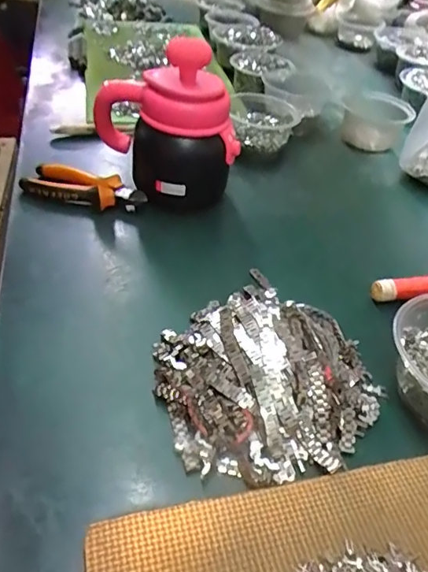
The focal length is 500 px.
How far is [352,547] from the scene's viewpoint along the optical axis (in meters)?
0.323

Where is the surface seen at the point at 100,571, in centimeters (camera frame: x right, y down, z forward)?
(-6.8, 17.0, 29.6)

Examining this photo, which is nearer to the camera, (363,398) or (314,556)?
(314,556)

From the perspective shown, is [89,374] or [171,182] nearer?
[89,374]

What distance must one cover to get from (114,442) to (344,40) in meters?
1.075

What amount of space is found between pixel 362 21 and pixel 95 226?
88.4cm

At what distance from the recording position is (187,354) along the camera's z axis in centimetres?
40.6

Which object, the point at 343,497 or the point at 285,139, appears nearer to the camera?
the point at 343,497

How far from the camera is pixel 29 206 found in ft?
1.902

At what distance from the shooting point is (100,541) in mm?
309

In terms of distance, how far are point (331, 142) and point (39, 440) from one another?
2.064 feet

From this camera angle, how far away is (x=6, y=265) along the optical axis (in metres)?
0.494

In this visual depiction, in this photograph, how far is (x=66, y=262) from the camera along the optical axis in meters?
0.503

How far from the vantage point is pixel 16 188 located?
59.6 cm

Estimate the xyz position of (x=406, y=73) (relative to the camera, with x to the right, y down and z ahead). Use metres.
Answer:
(0.345, -0.381, 0.887)

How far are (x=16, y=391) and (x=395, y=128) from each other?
640 mm

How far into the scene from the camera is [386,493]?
13.98 inches

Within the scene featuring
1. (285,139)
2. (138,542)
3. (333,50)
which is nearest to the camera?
(138,542)

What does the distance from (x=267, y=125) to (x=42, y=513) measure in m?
0.559

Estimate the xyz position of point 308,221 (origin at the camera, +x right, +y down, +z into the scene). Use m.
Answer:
(0.117, -0.080, 0.615)

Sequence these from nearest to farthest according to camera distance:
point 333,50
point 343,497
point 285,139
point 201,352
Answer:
point 343,497 → point 201,352 → point 285,139 → point 333,50

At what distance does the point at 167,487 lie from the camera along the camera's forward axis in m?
0.352

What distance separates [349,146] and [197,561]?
654 millimetres
